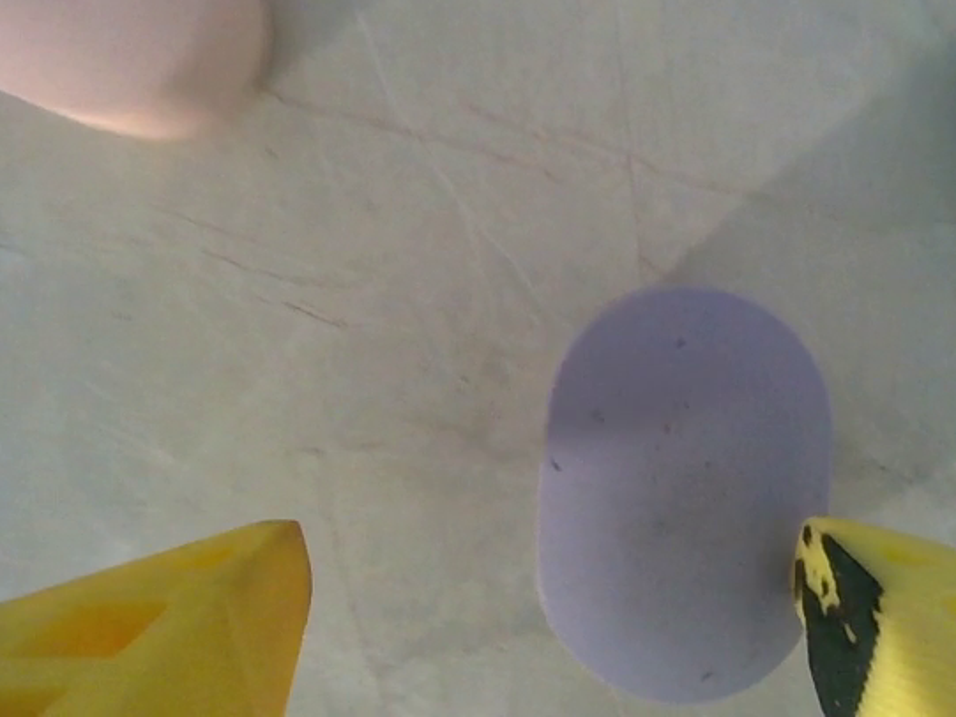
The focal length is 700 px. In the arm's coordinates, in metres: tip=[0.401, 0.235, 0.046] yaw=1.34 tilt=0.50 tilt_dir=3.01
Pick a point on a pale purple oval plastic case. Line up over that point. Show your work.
Pale purple oval plastic case: pixel (684, 493)
Going straight down, the gripper lands at: (552, 545)
Error right in the image ≈ 0.019 m
Error up in the image ≈ 0.007 m
Image right, in the arm's axes = (cos(yaw), sin(yaw)) = (cos(1.34), sin(1.34)) = (0.229, 0.973)
Image up, in the arm's axes = (-sin(yaw), cos(yaw)) = (-0.973, 0.229)
Move = error right · image right + error up · image up = 0.019 · (0.229, 0.973) + 0.007 · (-0.973, 0.229) = (-0.002, 0.020) m
Goal = tip + move = (0.401, 0.235) + (-0.002, 0.020) = (0.399, 0.255) m
Length of the move = √((-0.002)² + 0.020²) = 0.02010 m
Lined up before the move (within 0.02 m)? 0.02010 ≥ 0.02, so no
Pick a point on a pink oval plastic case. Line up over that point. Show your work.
Pink oval plastic case: pixel (108, 2)
Going straight down, the gripper lands at: (552, 545)
Error right in the image ≈ -0.066 m
Error up in the image ≈ 0.081 m
Image right, in the arm's axes = (cos(yaw), sin(yaw)) = (cos(1.34), sin(1.34)) = (0.229, 0.973)
Image up, in the arm's axes = (-sin(yaw), cos(yaw)) = (-0.973, 0.229)
Move = error right · image right + error up · image up = -0.066 · (0.229, 0.973) + 0.081 · (-0.973, 0.229) = (-0.094, -0.046) m
Goal = tip + move = (0.401, 0.235) + (-0.094, -0.046) = (0.307, 0.189) m
Length of the move = √((-0.094)² + (-0.046)²) = 0.105 m
Lined up before the move (within 0.02 m)? 0.105 ≥ 0.02, so no
